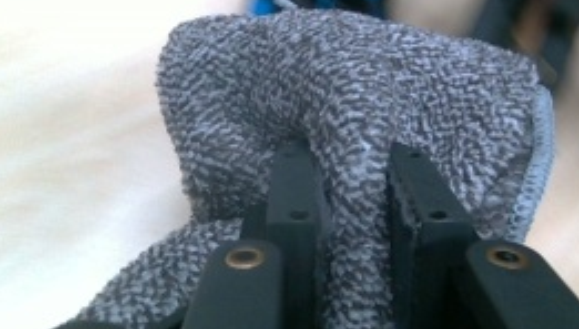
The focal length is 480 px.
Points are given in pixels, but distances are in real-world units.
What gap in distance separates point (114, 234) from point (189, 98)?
8.5cm

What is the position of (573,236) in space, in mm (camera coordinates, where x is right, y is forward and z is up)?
(126, 211, -32)

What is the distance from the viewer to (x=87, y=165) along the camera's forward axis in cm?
19.6

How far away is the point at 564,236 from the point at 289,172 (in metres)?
0.17

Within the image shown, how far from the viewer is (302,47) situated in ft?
0.35

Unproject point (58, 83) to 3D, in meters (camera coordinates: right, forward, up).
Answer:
(-0.100, 0.210, 0.035)

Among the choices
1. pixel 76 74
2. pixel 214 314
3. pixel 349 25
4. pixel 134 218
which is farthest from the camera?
pixel 76 74

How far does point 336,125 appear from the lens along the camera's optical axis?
0.311 feet

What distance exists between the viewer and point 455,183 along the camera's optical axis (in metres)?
0.10

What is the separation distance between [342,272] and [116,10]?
19.8 centimetres

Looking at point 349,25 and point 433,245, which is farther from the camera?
point 349,25

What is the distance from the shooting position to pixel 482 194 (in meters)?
0.10

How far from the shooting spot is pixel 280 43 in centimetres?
11.0

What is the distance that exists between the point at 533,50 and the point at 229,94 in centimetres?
10.0

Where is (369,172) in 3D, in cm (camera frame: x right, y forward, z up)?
(1.5, 8.9, -0.1)

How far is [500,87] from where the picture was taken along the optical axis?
107 mm

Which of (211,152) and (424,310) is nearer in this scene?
(424,310)

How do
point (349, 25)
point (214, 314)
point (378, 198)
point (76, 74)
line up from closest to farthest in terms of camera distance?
1. point (214, 314)
2. point (378, 198)
3. point (349, 25)
4. point (76, 74)

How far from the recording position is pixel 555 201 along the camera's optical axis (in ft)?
0.71

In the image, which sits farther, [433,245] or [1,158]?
[1,158]

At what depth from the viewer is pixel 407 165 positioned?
87mm
